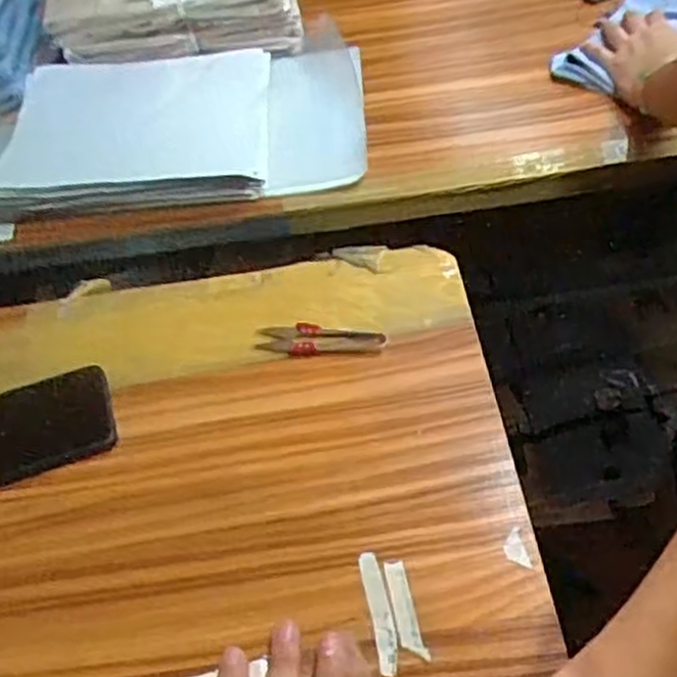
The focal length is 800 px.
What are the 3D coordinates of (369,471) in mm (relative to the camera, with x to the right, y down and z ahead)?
(21, 91, 547)

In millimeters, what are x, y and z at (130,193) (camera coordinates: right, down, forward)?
(-184, -128, 712)

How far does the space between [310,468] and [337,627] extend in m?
0.112

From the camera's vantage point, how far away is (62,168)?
69.6 cm

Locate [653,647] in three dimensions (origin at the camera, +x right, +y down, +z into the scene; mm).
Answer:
(138, 135, 346)

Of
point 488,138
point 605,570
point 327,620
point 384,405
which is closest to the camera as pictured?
point 327,620

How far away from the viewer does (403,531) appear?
0.518m

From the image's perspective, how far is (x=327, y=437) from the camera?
57.2cm

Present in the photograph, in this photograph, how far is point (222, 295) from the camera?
2.168 feet

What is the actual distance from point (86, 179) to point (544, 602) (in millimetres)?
506

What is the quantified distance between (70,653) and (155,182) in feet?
1.291

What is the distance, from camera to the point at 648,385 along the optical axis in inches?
57.82

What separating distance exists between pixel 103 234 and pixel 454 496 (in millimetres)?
411

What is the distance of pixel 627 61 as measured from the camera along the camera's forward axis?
0.764 meters

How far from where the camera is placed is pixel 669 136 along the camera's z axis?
0.720 m

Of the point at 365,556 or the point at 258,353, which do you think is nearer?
the point at 365,556

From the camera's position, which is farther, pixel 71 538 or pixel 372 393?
pixel 372 393

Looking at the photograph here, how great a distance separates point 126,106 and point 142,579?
1.354 ft

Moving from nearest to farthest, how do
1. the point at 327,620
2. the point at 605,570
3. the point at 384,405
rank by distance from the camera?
the point at 327,620
the point at 384,405
the point at 605,570

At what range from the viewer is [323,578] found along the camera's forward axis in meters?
0.506

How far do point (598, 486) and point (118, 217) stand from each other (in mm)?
955

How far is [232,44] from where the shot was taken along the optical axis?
0.850 meters
